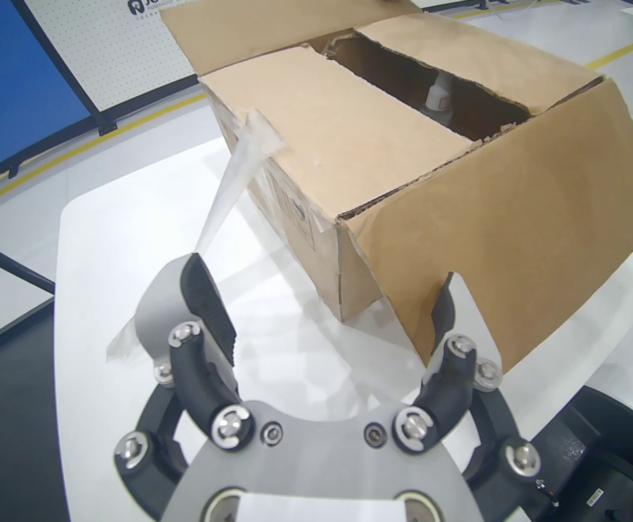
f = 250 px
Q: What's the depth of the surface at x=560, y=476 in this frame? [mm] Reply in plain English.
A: It's about 335 mm away.
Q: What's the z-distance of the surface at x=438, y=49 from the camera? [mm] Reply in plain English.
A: Close to 223 mm.
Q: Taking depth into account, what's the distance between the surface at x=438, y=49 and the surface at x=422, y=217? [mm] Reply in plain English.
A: Looks like 219 mm.
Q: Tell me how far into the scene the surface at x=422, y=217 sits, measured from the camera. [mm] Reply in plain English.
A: Approximately 122 mm.
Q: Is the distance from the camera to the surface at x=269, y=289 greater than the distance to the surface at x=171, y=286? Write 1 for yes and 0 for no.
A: 1
